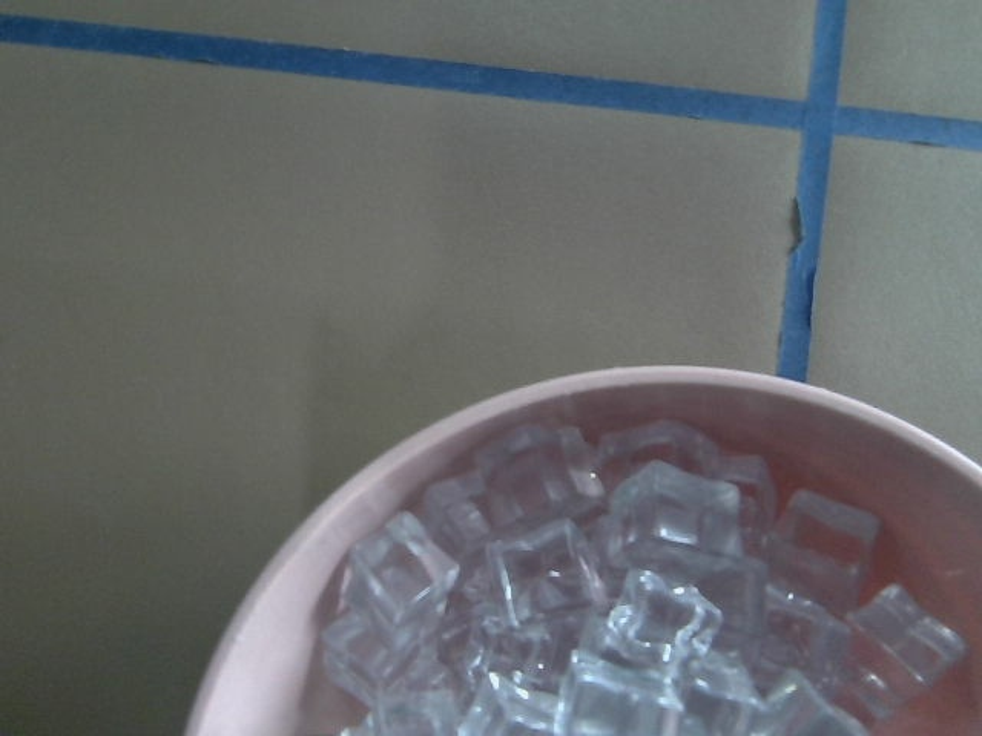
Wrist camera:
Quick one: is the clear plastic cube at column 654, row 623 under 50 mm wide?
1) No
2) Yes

2) Yes

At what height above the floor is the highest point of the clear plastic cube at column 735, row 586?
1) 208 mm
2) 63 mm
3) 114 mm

2) 63 mm

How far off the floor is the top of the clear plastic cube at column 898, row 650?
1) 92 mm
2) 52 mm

2) 52 mm

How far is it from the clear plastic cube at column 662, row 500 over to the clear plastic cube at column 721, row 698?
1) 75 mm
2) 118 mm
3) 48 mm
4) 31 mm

3) 48 mm

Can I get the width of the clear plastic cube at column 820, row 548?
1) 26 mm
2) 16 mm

1) 26 mm

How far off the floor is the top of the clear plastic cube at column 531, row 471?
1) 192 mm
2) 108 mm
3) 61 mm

3) 61 mm

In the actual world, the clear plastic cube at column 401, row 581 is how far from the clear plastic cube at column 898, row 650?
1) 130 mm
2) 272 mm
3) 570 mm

1) 130 mm

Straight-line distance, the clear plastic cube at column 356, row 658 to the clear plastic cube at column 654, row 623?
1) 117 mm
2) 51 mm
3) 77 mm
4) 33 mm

3) 77 mm

